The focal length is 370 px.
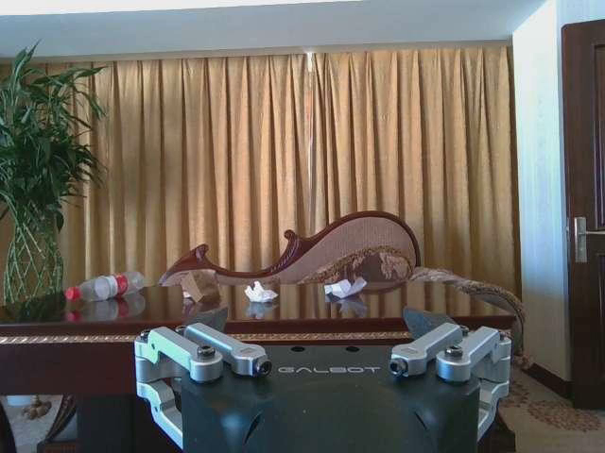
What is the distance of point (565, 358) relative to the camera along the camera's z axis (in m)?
2.036

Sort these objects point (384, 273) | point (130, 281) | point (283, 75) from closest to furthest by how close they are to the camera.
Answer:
point (130, 281), point (384, 273), point (283, 75)

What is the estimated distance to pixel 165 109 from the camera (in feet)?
9.606

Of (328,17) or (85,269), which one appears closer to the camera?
(328,17)

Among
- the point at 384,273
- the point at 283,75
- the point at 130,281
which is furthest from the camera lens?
the point at 283,75

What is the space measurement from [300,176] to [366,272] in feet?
3.732

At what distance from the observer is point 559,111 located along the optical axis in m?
2.039

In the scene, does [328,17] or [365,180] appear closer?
[328,17]

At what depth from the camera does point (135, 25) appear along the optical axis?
7.477ft

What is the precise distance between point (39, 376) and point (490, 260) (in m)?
2.965

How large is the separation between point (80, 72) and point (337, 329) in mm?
2521

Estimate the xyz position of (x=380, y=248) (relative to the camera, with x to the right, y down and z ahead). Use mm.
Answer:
(463, 110, 2095)

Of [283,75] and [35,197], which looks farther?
[283,75]

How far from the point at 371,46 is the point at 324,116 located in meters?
0.646

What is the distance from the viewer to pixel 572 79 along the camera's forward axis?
1943 mm

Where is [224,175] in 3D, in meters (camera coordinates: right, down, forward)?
(-0.581, -0.426, 2.910)

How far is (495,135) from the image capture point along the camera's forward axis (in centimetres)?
289.5

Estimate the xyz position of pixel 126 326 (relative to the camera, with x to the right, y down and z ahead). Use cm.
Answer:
(-34.8, 19.6, 74.4)

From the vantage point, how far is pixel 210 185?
293.4 centimetres

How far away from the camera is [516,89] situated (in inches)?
96.87

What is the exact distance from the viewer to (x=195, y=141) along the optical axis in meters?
2.929

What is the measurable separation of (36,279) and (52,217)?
41.0 cm

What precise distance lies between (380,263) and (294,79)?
1.669 m
